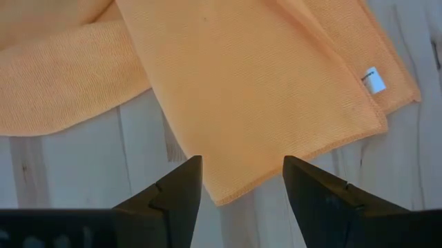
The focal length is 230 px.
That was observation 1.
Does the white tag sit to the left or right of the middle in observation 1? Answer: right
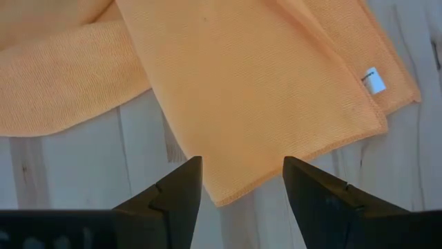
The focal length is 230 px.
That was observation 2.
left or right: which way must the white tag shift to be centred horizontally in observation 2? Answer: left
